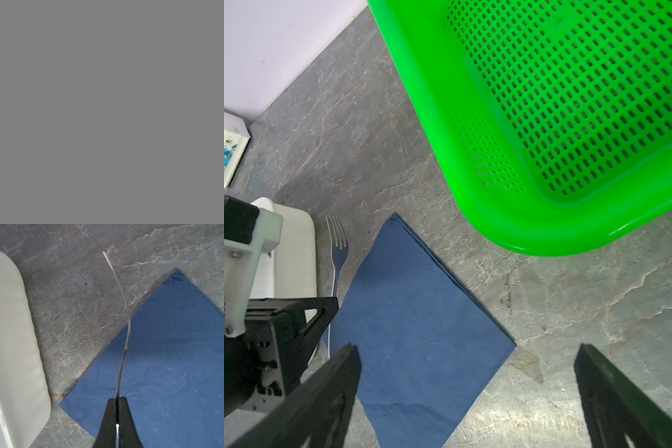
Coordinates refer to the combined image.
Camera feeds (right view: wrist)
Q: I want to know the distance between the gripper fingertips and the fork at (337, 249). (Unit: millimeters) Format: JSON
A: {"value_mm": 335}
